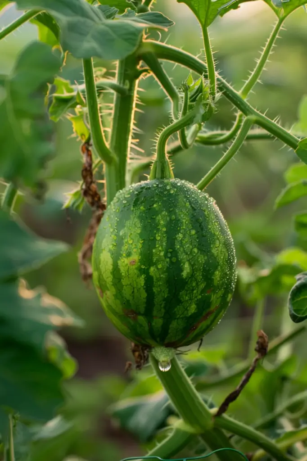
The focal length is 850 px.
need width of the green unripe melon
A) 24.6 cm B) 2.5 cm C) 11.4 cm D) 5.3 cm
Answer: D
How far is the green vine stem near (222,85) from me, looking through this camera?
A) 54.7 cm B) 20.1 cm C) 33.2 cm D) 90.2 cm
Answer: C
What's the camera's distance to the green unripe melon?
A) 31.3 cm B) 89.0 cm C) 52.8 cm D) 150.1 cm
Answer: A
